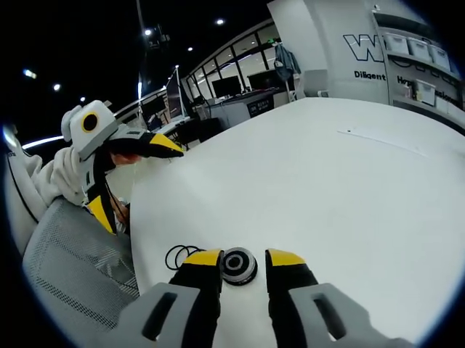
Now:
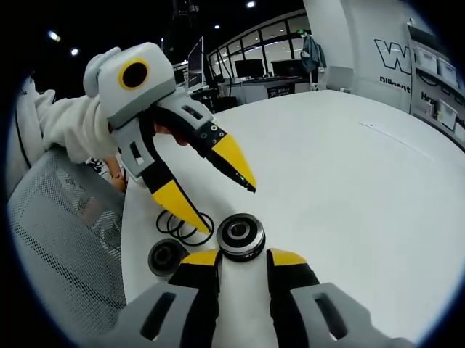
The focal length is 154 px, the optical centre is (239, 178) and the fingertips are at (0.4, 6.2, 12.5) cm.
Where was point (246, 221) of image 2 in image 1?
[240, 254]
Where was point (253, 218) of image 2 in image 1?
[245, 251]
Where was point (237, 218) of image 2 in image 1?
[232, 252]
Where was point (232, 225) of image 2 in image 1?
[228, 259]
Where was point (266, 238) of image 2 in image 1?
[257, 261]
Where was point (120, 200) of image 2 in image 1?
[127, 242]
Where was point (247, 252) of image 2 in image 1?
[243, 279]
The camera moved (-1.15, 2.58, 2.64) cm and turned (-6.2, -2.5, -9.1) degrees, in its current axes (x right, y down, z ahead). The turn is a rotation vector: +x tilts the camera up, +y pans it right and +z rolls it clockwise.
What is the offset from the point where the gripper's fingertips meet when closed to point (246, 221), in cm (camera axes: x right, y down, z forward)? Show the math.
Same point in image 1: (240, 254)
Lens distortion: too large to triangulate
Estimated depth ~ 13.3 cm
Right of the camera ~ 0.6 cm
Down from the camera ~ 3.9 cm
From the fingertips = (right, down, depth) - fingertips = (0.6, 3.9, 13.3) - (0.4, 6.2, 12.5) = (0.2, -2.3, 0.8) cm
If I closed now, would that point be between the fingertips? no
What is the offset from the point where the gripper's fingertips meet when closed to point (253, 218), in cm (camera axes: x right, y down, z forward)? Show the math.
Same point in image 1: (245, 251)
Lens distortion: too large to triangulate
Estimated depth ~ 13.5 cm
Right of the camera = (x - centre x) * depth / focal length = (253 - 239) * 13.5 / 154 = 1.2 cm
Down from the camera = (y - centre y) * depth / focal length = (218 - 178) * 13.5 / 154 = 3.5 cm
From the fingertips = (right, down, depth) - fingertips = (1.2, 3.5, 13.5) - (0.4, 6.2, 12.5) = (0.8, -2.7, 1.0) cm
If I closed now, would that point be between the fingertips? no
